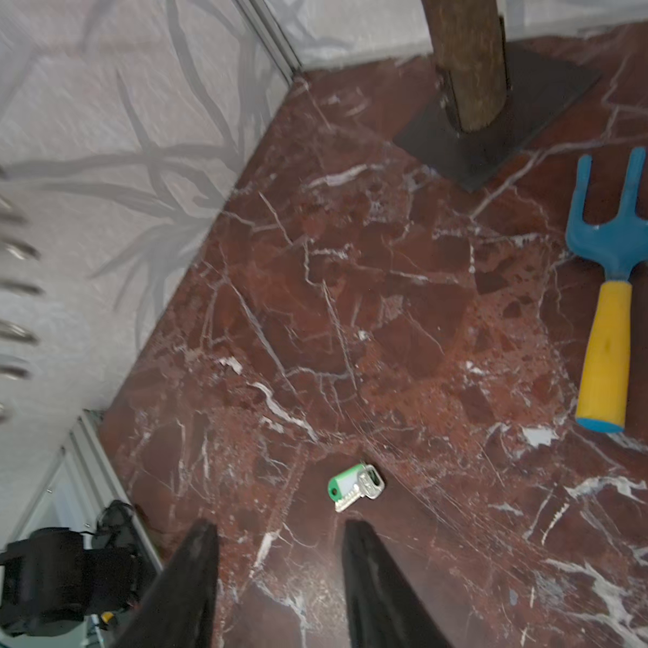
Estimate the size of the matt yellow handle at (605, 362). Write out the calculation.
Actual size ≈ 10.4 cm
Endpoints: (599, 431), (613, 280)
Size in pixels = √((613 - 599)² + (431 - 280)²) = 152 px
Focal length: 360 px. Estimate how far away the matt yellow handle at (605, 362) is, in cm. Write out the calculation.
Depth = focal length × actual size / size in pixels = 360 × 10.4 / 152 = 24.6 cm
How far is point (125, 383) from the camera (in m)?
0.64
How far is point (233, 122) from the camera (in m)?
0.68
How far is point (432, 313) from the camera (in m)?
0.36
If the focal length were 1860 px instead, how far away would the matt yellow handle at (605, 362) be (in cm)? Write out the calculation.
Depth = focal length × actual size / size in pixels = 1860 × 10.4 / 152 = 127.3 cm
